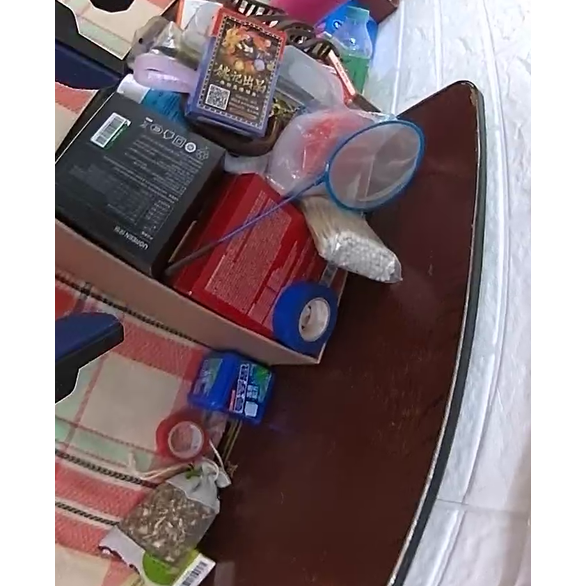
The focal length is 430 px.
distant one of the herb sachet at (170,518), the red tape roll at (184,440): the red tape roll
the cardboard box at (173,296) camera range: 29.6 cm
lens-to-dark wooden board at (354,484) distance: 27.1 cm
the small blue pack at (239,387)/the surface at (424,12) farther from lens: the surface at (424,12)
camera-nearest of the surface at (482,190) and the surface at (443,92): the surface at (482,190)
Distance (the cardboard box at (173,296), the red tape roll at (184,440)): 16.5 cm
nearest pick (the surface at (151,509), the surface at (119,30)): the surface at (151,509)
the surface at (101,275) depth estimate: 31.5 cm
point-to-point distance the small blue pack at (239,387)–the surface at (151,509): 13.6 cm
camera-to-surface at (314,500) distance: 28.9 cm
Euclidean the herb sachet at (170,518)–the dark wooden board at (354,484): 16.0 cm
